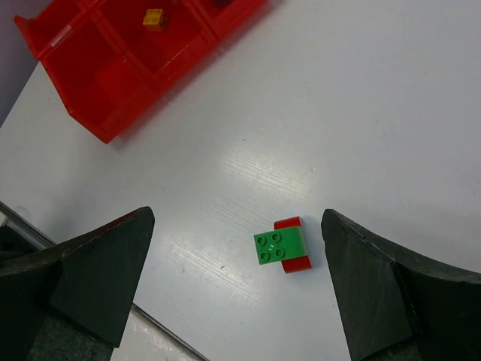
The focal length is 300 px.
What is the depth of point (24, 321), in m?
0.066
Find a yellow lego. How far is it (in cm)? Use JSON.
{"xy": [155, 18], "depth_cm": 50.2}
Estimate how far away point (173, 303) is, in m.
0.402
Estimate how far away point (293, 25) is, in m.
0.449
